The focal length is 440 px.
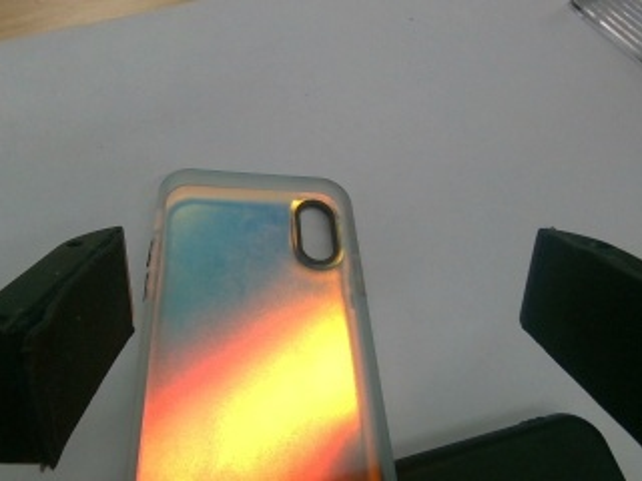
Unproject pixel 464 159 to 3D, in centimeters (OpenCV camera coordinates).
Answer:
(7.0, -4.0, 22.1)

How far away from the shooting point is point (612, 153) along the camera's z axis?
0.25m

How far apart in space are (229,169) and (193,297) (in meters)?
0.06

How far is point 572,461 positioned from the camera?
0.15 m

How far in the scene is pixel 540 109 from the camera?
0.26 m

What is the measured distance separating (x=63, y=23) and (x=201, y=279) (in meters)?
0.17

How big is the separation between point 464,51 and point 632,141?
4.26 inches

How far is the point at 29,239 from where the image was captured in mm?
143

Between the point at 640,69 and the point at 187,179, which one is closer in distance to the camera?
the point at 187,179

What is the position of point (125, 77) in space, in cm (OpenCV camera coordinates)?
(-8.8, -7.3, 18.7)

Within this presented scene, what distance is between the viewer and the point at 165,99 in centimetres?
18.8

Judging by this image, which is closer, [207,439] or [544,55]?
[207,439]

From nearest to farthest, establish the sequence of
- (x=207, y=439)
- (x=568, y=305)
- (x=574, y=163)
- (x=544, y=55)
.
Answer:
1. (x=568, y=305)
2. (x=207, y=439)
3. (x=574, y=163)
4. (x=544, y=55)

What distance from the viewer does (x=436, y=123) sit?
22.8cm

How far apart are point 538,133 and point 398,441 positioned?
0.18 m

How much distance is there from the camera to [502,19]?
0.29 metres

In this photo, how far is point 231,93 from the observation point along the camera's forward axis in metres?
0.20
